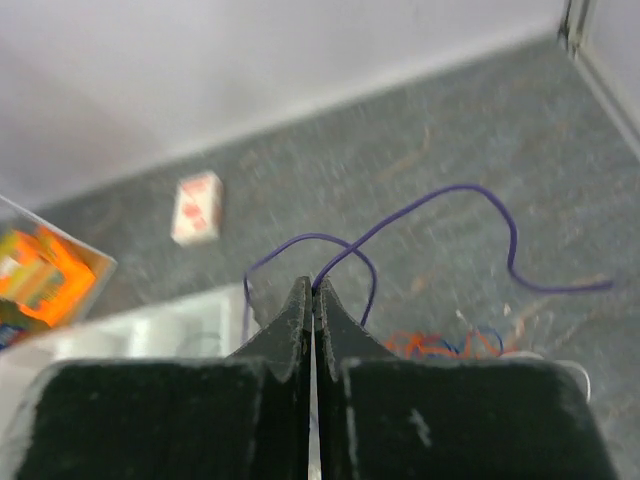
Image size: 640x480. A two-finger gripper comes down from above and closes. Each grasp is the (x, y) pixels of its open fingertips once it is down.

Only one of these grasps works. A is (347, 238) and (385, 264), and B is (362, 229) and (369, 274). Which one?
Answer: A

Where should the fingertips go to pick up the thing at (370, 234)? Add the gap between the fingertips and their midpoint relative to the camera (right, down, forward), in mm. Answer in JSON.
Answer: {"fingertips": [[373, 219], [391, 234]], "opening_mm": 34, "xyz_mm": [82, -18, 501]}

